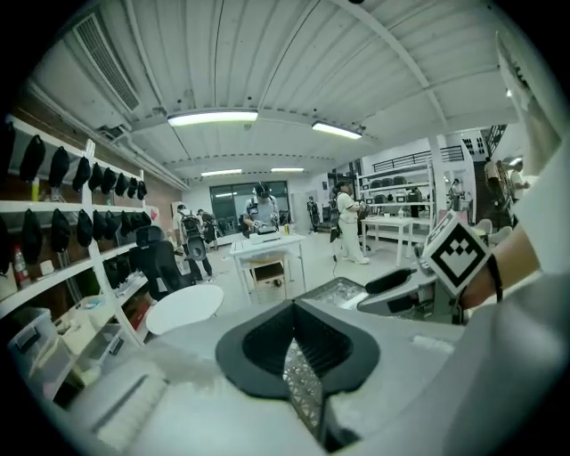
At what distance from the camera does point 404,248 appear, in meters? roughly 2.350 meters
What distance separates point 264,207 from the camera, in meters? roughly 1.686 meters
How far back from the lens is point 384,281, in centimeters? roughly 21.8 centimeters
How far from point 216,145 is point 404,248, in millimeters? roughly 4803 millimeters
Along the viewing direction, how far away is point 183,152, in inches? roughly 95.4 inches
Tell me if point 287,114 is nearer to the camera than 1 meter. no
